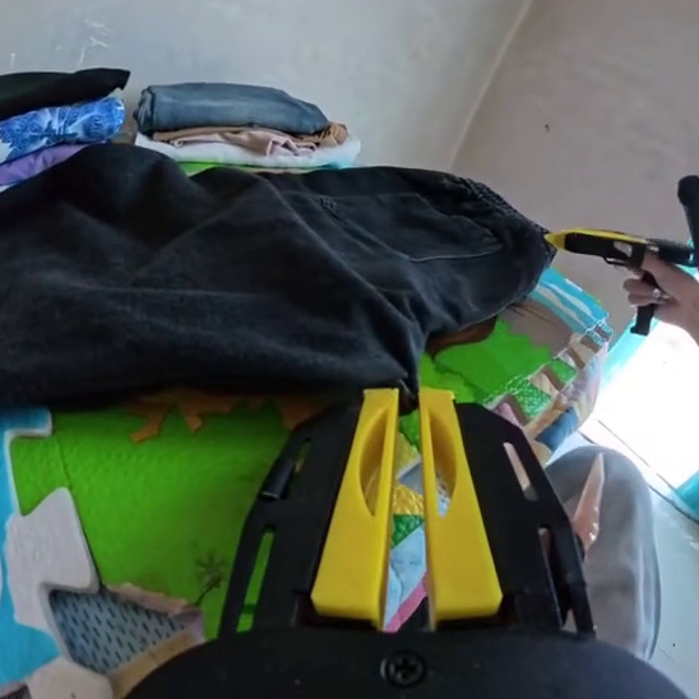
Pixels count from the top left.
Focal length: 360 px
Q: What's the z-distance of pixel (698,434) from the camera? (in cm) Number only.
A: 122.1
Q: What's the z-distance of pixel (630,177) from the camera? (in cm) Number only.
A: 119.2
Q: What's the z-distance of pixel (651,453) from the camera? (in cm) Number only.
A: 143.6
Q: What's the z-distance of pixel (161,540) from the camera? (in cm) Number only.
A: 15.4
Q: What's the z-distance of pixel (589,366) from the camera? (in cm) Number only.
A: 41.4
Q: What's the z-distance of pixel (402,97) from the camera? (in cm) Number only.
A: 135.2
